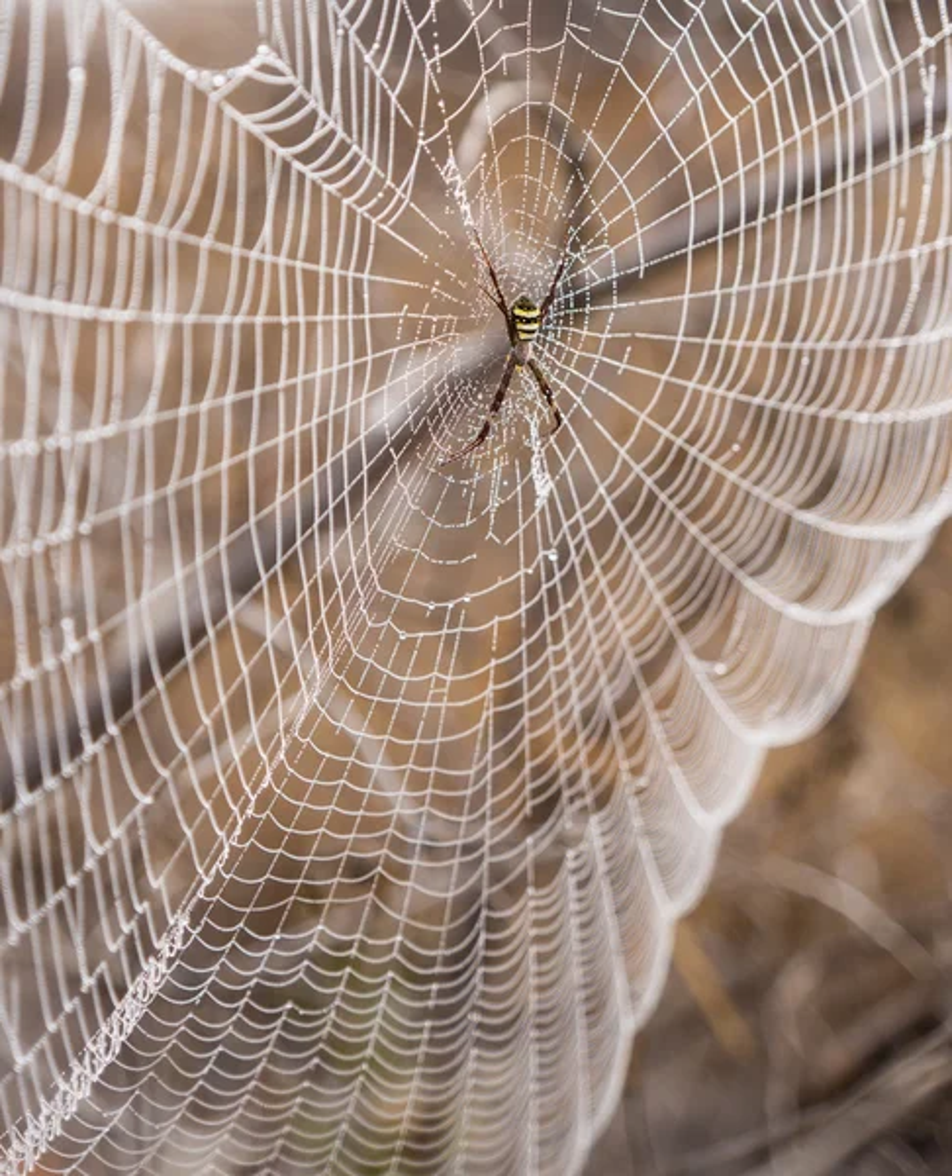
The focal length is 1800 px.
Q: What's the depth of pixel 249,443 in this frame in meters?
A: 0.340 m
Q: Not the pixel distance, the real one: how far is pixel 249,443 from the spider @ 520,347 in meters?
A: 0.057 m
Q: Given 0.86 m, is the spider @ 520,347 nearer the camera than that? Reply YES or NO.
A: YES
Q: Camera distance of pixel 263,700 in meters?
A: 0.356 m
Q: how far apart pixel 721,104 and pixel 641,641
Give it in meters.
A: 0.111 m
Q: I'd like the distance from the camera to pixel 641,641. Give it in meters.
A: 0.379 m
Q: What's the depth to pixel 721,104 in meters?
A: 0.334 m
